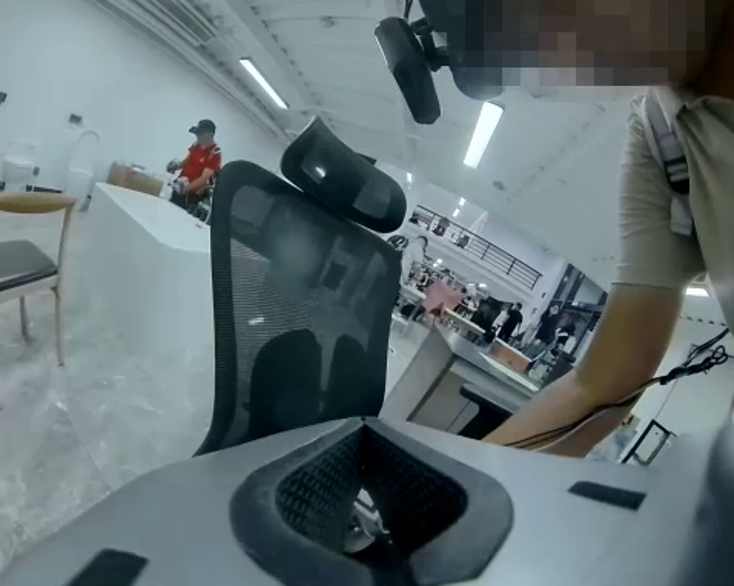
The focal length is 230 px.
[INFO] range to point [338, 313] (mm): 540
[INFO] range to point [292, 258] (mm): 433
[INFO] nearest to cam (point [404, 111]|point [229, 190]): point [229, 190]
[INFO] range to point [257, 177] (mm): 356
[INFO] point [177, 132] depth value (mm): 2778
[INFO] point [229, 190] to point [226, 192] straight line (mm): 6
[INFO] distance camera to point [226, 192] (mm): 317
